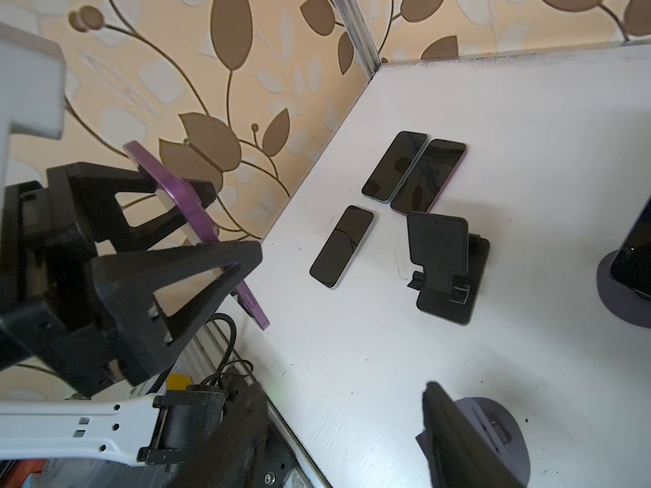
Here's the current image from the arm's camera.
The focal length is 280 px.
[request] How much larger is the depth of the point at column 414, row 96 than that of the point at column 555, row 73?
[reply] 6.1 in behind.
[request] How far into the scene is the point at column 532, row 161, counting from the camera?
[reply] About 15.2 in.
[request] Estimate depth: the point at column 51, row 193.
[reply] It's roughly 5.6 in from the lens.
